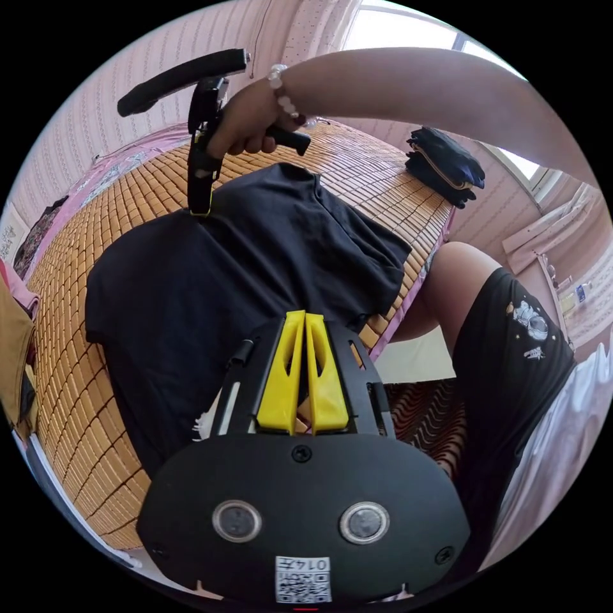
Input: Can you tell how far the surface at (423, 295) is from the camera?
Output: 0.368 m.
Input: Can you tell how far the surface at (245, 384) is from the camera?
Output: 0.072 m.
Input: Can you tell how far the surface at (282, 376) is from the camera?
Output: 0.078 m.
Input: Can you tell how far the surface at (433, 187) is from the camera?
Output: 0.479 m.
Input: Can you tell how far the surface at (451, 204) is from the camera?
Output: 0.477 m.
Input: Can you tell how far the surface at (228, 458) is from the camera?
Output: 0.042 m.
